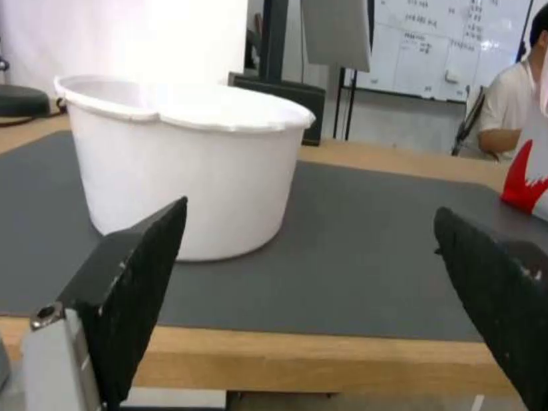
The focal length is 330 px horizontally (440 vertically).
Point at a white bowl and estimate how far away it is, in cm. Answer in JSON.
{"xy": [155, 144], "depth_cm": 22.8}
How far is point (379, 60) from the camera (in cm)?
291.8
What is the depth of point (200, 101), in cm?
41.0
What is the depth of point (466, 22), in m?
2.91
